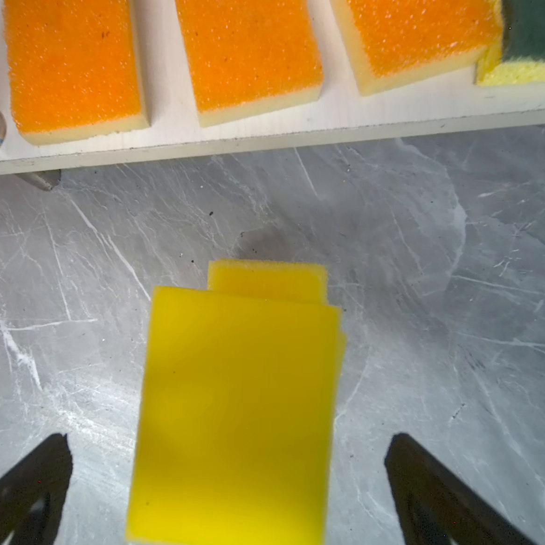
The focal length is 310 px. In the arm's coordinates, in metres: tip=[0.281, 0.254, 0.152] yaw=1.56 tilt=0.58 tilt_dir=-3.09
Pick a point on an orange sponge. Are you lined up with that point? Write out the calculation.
Orange sponge: pixel (253, 57)
Going straight down, the gripper lands at: (237, 430)
Error right in the picture ≈ 0.005 m
Error up in the picture ≈ 0.165 m
Picture right, in the arm's axes = (cos(yaw), sin(yaw)) = (cos(1.56), sin(1.56)) = (0.011, 1.000)
Picture up, in the arm's axes = (-sin(yaw), cos(yaw)) = (-1.000, 0.011)
Move = error right × picture right + error up × picture up = 0.005 × (0.011, 1.000) + 0.165 × (-1.000, 0.011) = (-0.165, 0.007) m
Goal = tip + move = (0.281, 0.254) + (-0.165, 0.007) = (0.116, 0.261) m
Length of the move = √((-0.165)² + 0.007²) = 0.165 m
Lined up (within 0.02 m)? 0.165 ≥ 0.02, so no
